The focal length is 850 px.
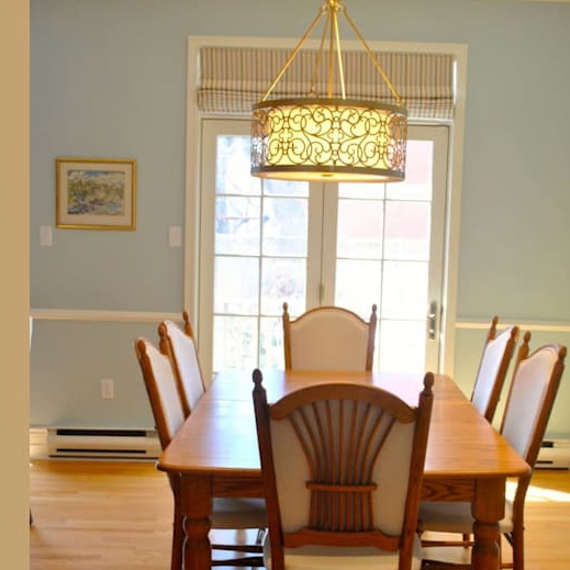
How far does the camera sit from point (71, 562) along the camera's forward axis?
321 centimetres

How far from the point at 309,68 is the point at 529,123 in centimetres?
123

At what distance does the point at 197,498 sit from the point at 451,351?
8.93ft

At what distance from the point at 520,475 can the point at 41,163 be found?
339 cm

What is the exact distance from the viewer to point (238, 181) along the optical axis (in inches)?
186

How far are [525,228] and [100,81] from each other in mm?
2452

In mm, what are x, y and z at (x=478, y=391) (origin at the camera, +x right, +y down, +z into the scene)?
(772, 425, 3345)

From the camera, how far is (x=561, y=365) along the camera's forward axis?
94.2 inches

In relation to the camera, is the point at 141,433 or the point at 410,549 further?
the point at 141,433

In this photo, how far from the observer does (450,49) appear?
4.56 m

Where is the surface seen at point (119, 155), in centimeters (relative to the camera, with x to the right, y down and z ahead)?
(-91, -71, 470)

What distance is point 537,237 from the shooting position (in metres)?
4.64

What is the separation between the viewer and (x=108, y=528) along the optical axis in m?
3.61

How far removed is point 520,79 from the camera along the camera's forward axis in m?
4.58

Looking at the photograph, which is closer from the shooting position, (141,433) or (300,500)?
(300,500)

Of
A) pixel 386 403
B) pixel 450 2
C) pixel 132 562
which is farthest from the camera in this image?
pixel 450 2

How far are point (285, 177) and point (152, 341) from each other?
2.31m

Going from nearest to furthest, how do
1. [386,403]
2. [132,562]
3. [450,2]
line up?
[386,403] → [132,562] → [450,2]

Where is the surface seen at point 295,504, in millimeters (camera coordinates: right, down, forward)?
(27, 541, 2065)

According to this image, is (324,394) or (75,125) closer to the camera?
(324,394)

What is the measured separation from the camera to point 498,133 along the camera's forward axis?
4602 millimetres

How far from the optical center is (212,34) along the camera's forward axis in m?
4.61

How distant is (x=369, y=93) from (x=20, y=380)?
4385 millimetres
